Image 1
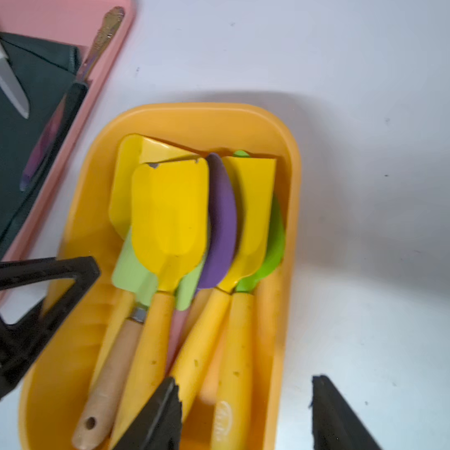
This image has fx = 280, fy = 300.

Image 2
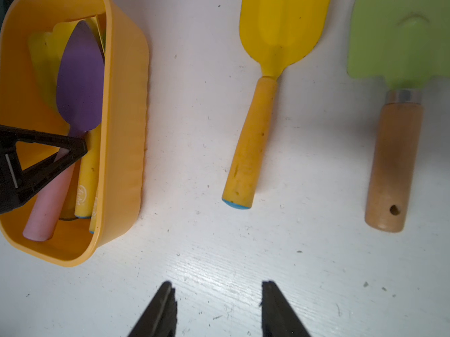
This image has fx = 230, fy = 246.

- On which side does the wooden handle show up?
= right
